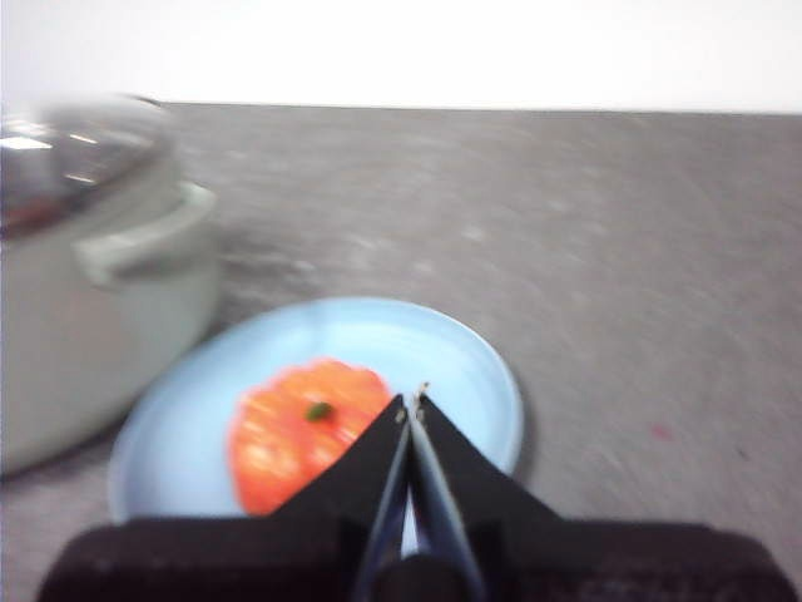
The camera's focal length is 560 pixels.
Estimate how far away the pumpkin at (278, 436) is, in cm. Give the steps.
Physical span ≈ 7.4 cm
Edges: (230, 474), (364, 369)
Span in the image = √((364 − 230)² + (474 − 369)²) = 170 px
Depth = focal length × physical span / span in the image = 560 × 7.4 / 170 = 24.4 cm
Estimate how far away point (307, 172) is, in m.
0.625
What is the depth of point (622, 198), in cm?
50.3
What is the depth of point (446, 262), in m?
0.446
